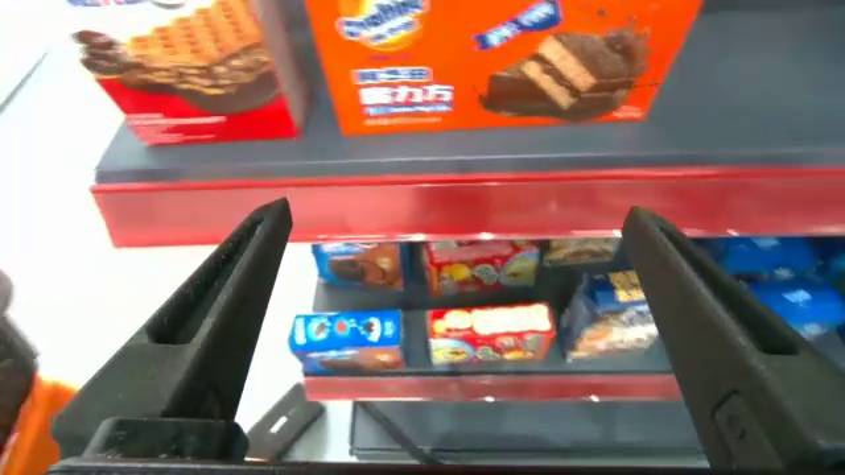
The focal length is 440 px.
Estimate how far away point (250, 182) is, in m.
0.244
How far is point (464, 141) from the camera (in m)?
0.243
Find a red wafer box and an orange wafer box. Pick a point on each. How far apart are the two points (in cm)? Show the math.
Red wafer box: pixel (185, 66), depth ≈ 21.3 cm
Orange wafer box: pixel (495, 60), depth ≈ 21.2 cm
Difference across the image ≈ 15.3 cm
Depth difference = 21.3 - 21.2 = 0.1 cm
Distance = sqrt(difference across the image^2 + depth difference^2) = sqrt(15.3^2 + 0.1^2) = 15.3 cm
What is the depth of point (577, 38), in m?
0.203
